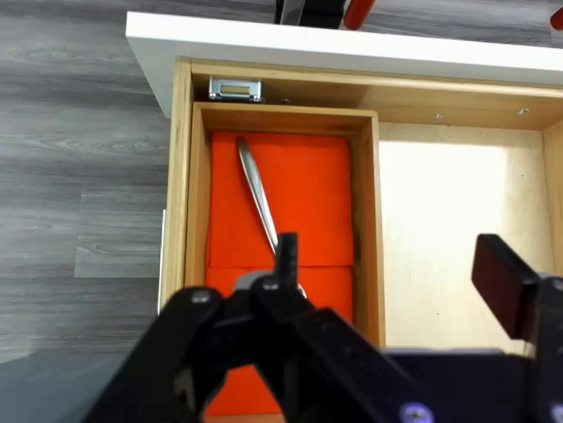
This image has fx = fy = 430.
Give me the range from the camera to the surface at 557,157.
That's 0.422 metres.
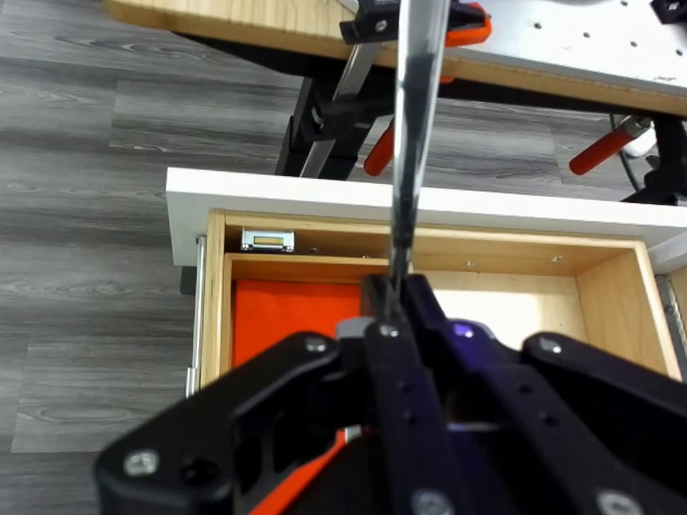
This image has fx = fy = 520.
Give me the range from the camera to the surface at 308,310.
That's 0.451 metres.
